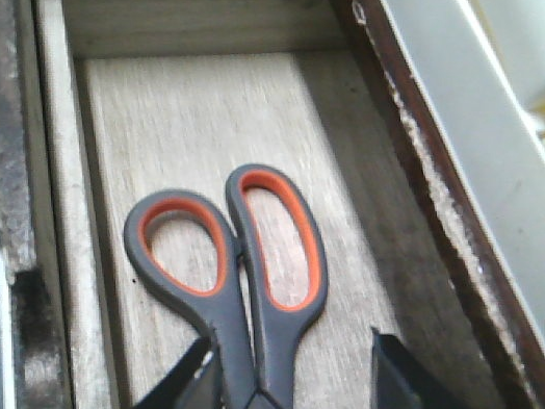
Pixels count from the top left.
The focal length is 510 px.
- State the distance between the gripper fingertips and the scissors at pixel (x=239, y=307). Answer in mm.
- About 79mm
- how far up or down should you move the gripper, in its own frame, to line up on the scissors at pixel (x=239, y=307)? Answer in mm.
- Down by 23mm
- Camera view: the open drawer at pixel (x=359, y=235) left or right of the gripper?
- Right
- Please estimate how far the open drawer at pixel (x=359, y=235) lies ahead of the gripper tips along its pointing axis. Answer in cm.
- About 11.9cm
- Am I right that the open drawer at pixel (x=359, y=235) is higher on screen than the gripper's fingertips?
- Yes
